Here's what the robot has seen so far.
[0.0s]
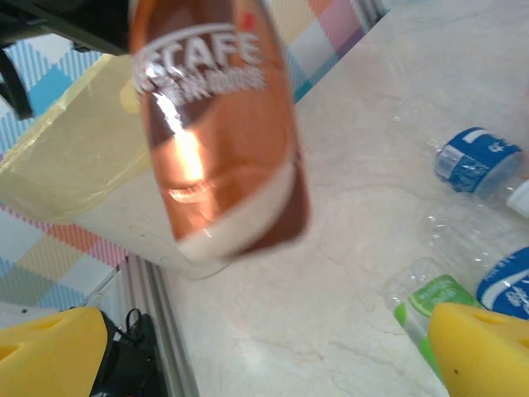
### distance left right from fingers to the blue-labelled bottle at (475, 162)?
right 190 millimetres

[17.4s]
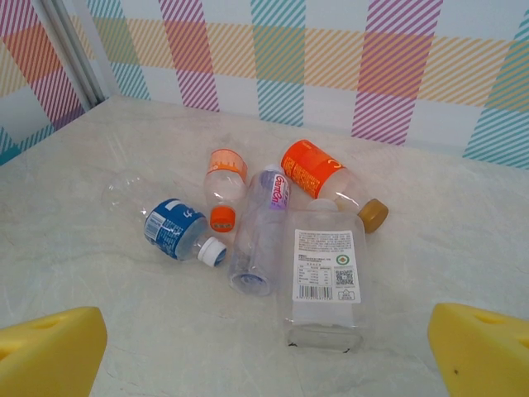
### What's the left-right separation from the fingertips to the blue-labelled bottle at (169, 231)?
left 103 millimetres

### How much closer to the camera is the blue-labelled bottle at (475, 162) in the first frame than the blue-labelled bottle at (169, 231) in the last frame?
69 millimetres

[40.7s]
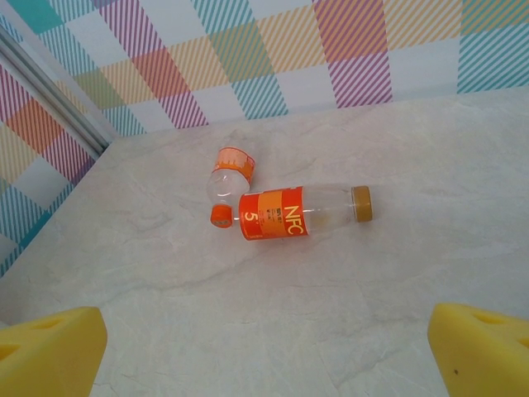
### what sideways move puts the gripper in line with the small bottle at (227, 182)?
left 47 millimetres

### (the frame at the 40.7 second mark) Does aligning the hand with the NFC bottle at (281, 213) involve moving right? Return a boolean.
true

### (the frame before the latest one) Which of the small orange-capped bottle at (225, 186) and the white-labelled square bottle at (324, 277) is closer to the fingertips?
the white-labelled square bottle

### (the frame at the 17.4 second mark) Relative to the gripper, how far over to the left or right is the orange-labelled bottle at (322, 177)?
right 74 millimetres

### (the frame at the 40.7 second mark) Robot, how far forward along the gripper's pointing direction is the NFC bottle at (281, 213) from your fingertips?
about 253 millimetres

